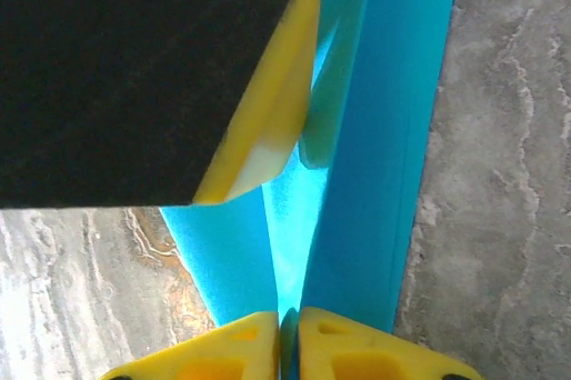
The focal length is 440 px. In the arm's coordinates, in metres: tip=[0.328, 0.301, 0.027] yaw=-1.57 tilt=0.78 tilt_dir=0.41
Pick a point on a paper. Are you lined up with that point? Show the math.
Paper: at (393, 121)
Spot straight below the gripper: (303, 326)
Error right in the image ≈ 0.026 m
Error up in the image ≈ 0.045 m
Image right, in the arm's axes = (cos(yaw), sin(yaw)) = (cos(-1.57), sin(-1.57)) = (0.001, -1.000)
Image up, in the arm's axes = (-sin(yaw), cos(yaw)) = (1.000, 0.001)
Move = error right × image right + error up × image up = 0.026 × (0.001, -1.000) + 0.045 × (1.000, 0.001) = (0.045, -0.026) m
Goal = tip + move = (0.328, 0.301) + (0.045, -0.026) = (0.373, 0.275) m
Distance to move = √(0.045² + (-0.026)²) = 0.052 m
Lined up (within 0.02 m)? 0.052 ≥ 0.02, so no
